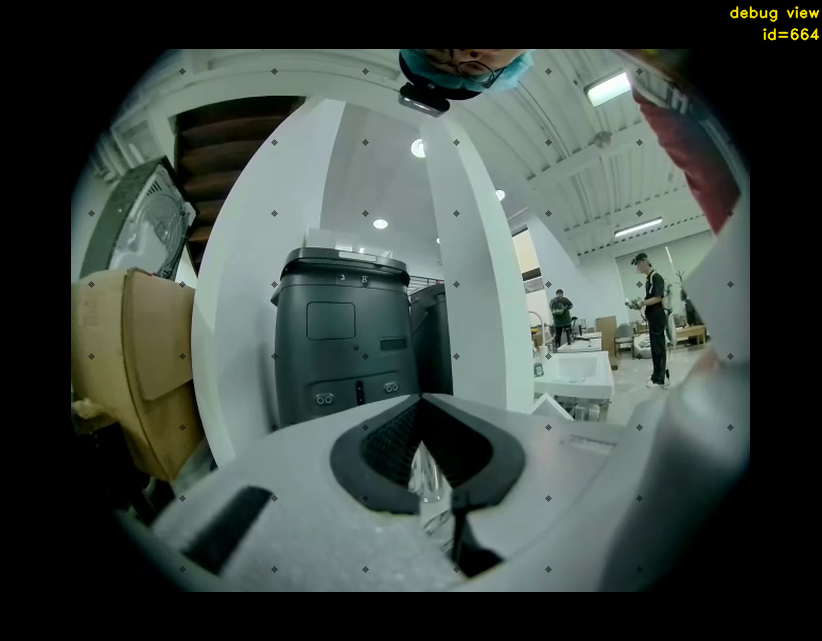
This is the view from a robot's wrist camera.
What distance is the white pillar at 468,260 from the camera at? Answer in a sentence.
As far as I can tell, the white pillar at 468,260 is 530 mm from the camera.

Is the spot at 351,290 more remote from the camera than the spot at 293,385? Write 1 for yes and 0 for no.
1

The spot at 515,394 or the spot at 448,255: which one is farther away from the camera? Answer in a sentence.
Of the spot at 515,394 and the spot at 448,255, the more remote from the camera is the spot at 448,255.

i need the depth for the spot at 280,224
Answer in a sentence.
Seen from the camera, the spot at 280,224 lies at a depth of 647 mm.

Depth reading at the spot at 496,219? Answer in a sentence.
From the lens, the spot at 496,219 is about 519 mm away.

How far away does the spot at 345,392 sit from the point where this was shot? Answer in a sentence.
Along the camera's viewing axis, the spot at 345,392 is 459 mm out.

